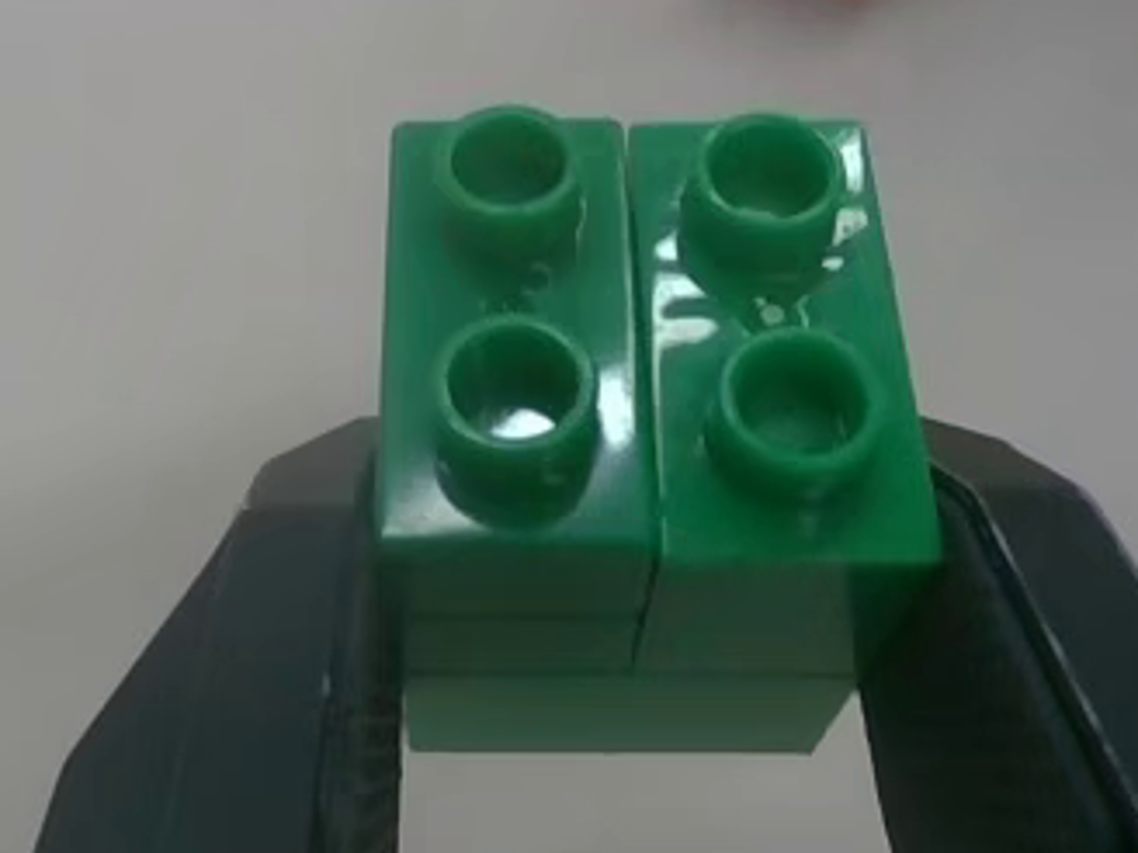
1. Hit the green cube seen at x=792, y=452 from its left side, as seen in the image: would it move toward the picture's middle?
no
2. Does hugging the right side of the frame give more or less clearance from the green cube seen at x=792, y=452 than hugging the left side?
less
